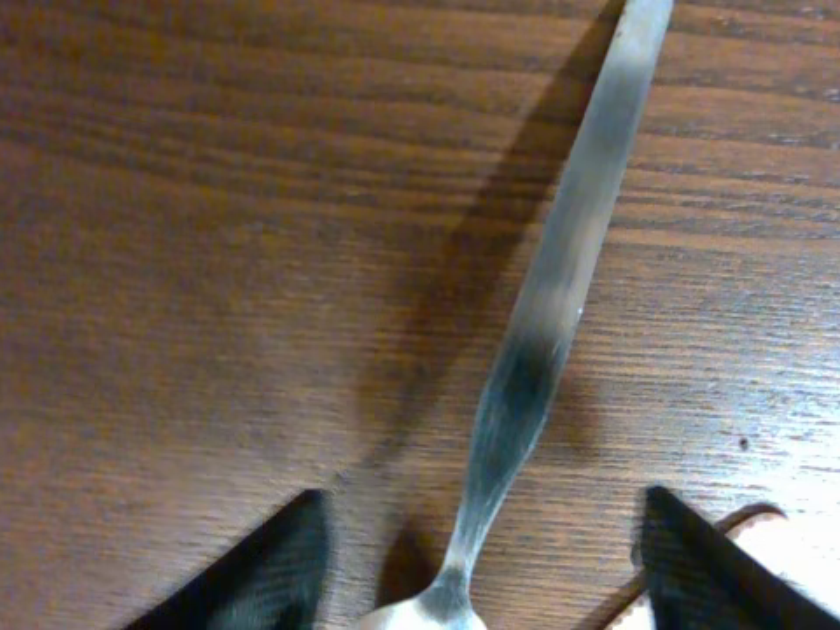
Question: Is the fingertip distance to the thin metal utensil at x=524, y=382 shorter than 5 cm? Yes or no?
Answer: Yes

